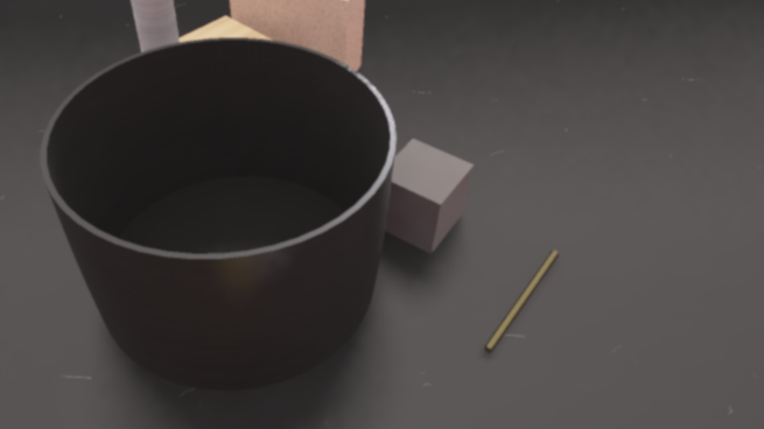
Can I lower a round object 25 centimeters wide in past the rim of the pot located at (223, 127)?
no
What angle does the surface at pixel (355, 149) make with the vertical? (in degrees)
approximately 1 degree
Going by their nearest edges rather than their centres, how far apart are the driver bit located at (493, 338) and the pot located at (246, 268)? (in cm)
approximately 5 centimeters
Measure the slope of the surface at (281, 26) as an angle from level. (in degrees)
approximately 90 degrees
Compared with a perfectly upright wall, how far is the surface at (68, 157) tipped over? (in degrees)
approximately 0 degrees
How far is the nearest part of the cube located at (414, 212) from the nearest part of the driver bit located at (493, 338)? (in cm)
approximately 4 centimeters
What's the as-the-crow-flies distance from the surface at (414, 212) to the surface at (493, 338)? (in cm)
approximately 6 centimeters
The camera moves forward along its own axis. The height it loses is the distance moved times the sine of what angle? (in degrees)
approximately 45 degrees
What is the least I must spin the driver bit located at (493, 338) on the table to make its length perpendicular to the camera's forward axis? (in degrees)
approximately 56 degrees
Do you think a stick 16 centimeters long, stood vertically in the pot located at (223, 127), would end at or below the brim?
no
